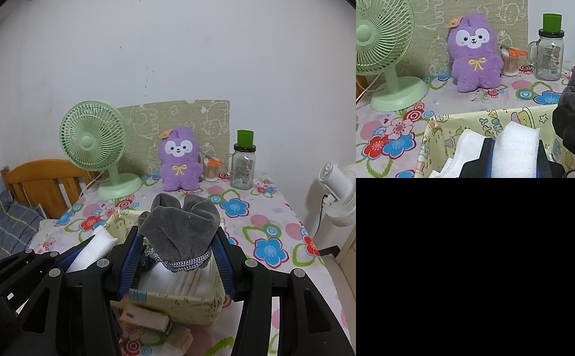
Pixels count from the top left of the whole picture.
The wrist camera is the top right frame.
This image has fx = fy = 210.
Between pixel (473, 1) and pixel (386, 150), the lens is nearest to pixel (386, 150).
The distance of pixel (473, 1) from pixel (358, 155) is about 50.2 centimeters.
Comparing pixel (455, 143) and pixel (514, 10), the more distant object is pixel (514, 10).
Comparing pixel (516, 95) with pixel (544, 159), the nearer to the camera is pixel (544, 159).
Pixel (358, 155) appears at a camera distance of 36.7 centimeters.
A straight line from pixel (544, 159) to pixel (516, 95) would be 42.0 centimeters long.
